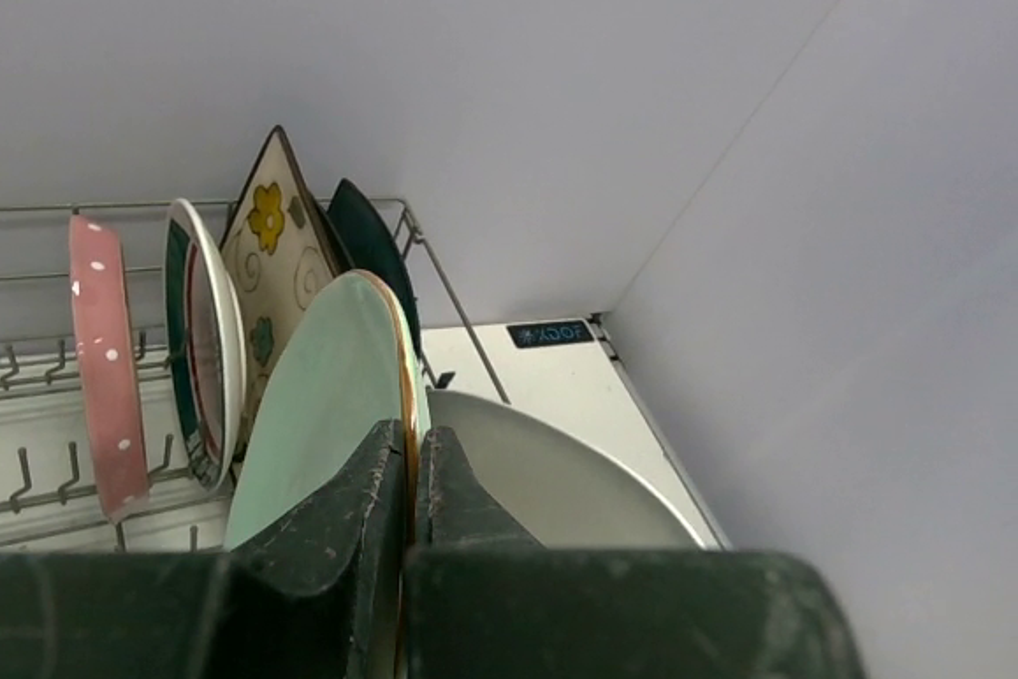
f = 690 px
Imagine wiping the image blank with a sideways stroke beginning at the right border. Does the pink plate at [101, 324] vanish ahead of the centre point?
No
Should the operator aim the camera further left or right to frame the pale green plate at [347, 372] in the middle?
Left
